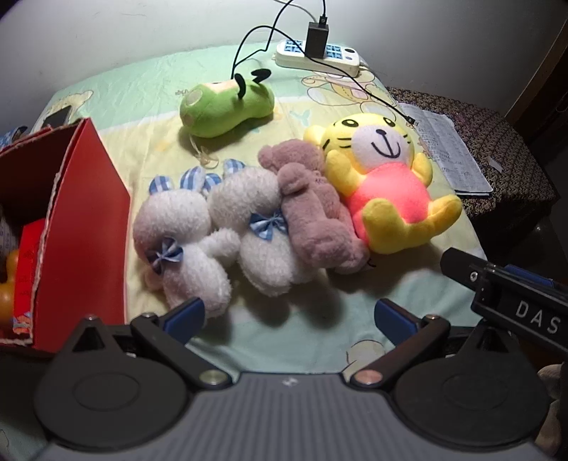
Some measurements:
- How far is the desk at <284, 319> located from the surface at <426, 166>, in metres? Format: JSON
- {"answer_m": 0.226}
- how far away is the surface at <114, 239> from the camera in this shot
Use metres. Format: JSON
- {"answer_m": 0.227}
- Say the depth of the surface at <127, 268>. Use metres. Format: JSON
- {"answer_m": 0.234}
